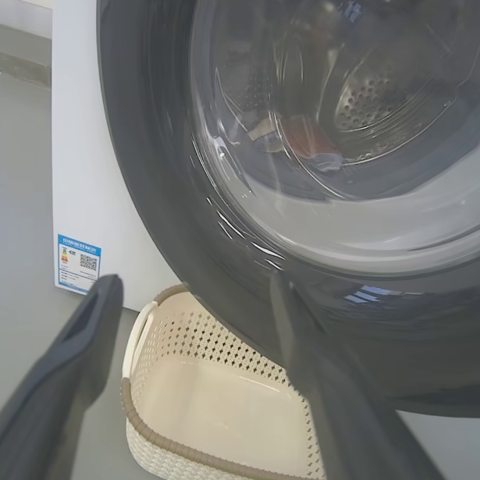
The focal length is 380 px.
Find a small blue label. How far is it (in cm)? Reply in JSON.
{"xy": [77, 255], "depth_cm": 55.2}
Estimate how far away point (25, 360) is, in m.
0.503
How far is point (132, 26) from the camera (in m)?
0.337
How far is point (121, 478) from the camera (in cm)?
42.2
